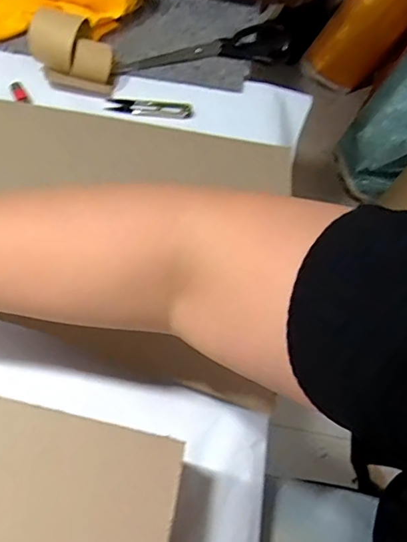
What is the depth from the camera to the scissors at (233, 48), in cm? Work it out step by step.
Edge pixels: (116, 73), (283, 26)
Real span parallel to the image plane: about 22.1 cm
Span in pixels = sqrt((283 - 116)^2 + (73 - 26)^2) = 173 px
Focal length: about 460 px
Distance from the camera = focal length * real span / span in pixels = 460 * 22.1 / 173 = 58.8 cm
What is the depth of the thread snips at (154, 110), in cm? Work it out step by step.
Edge pixels: (106, 105), (193, 112)
Real span parallel to the image plane: about 10.3 cm
Span in pixels = sqrt((193 - 106)^2 + (112 - 105)^2) = 87 px
Distance from the camera = focal length * real span / span in pixels = 460 * 10.3 / 87 = 54.5 cm
